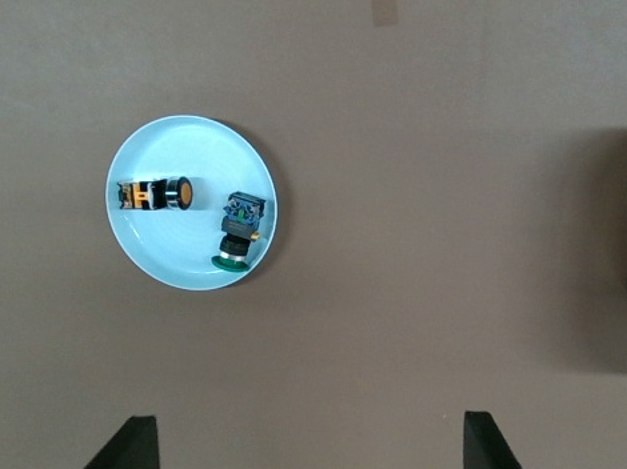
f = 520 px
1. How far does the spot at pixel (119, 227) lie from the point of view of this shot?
56.7 cm, roughly.
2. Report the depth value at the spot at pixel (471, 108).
The depth is 48.9 cm.
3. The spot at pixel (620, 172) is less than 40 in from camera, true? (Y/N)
Y
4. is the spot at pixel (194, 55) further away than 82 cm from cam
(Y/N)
N
